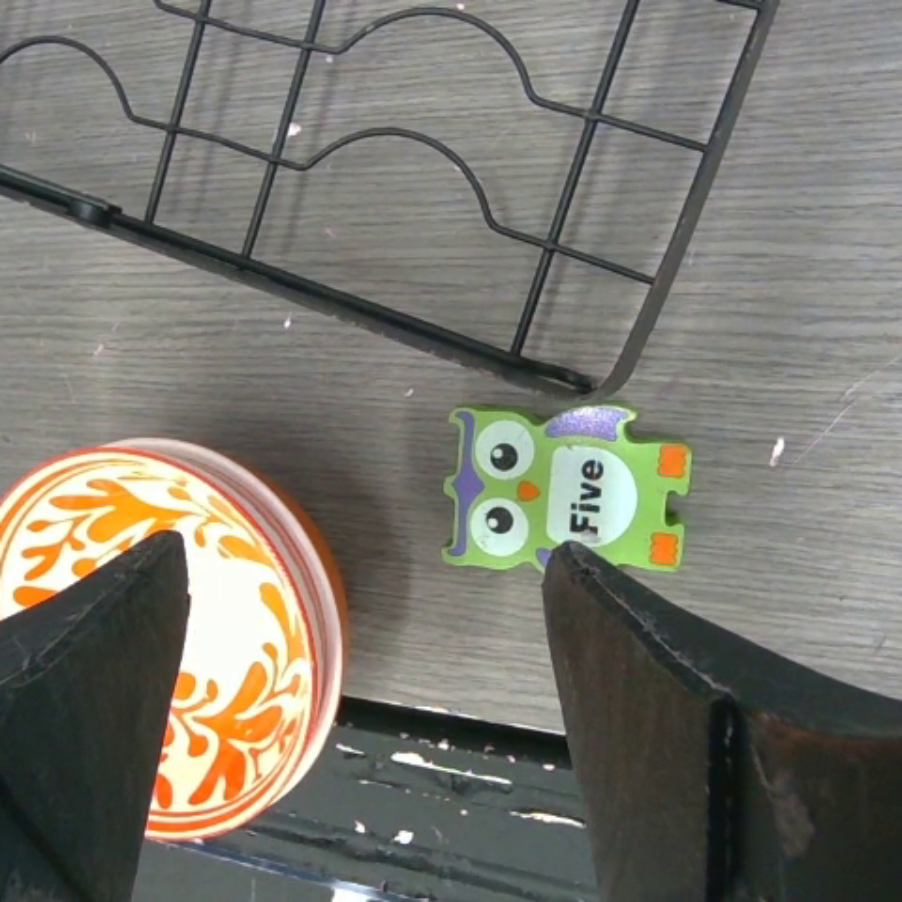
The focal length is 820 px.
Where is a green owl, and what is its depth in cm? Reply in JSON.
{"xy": [559, 480], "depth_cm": 23.5}
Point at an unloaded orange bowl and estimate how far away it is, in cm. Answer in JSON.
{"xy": [128, 489], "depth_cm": 24.0}
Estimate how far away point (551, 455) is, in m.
0.235
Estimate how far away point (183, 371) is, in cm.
29.3
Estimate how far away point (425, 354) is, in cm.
26.3
